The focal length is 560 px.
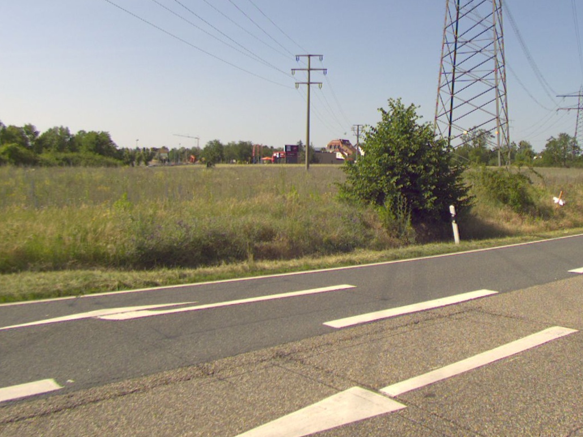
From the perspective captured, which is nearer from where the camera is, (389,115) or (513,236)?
(513,236)

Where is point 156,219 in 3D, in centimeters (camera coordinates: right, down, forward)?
(-286, 1, 1220)

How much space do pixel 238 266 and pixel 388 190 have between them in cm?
831

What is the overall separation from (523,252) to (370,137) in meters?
7.19

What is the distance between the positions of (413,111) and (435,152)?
200cm

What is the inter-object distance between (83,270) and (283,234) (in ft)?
16.0

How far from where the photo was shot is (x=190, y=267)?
11.2 meters

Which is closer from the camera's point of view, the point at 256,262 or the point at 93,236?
the point at 93,236

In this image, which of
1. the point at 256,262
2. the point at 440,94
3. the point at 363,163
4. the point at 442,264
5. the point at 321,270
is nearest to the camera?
the point at 321,270

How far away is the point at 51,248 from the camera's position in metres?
9.90

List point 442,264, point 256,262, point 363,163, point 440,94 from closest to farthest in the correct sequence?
point 442,264
point 256,262
point 363,163
point 440,94

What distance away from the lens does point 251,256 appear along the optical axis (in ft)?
40.1

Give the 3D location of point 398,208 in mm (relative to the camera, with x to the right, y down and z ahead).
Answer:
(3230, -305, 16785)

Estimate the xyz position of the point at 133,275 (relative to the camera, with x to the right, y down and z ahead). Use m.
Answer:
(-2.40, 0.82, 8.83)

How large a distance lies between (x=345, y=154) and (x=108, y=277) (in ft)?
36.5

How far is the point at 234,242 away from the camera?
482 inches

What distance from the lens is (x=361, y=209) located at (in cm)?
1690

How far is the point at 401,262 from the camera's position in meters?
11.2

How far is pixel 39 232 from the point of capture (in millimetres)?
10593

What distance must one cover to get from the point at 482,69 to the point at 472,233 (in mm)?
34985

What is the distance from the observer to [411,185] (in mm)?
16931

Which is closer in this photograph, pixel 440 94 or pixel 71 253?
pixel 71 253

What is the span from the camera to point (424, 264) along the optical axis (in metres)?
10.9
